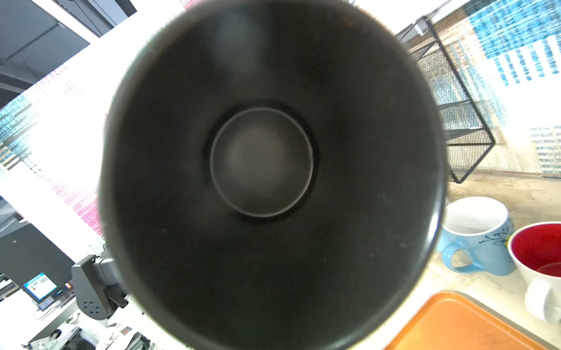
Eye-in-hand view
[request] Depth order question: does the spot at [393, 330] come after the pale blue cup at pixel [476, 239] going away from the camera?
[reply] yes
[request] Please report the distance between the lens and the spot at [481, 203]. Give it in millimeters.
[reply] 332 millimeters
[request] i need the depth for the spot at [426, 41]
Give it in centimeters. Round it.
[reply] 40 centimeters
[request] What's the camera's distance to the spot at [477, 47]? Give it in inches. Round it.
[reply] 15 inches
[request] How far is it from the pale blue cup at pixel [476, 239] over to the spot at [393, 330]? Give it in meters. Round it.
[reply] 0.21 meters
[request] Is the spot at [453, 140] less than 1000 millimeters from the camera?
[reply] yes
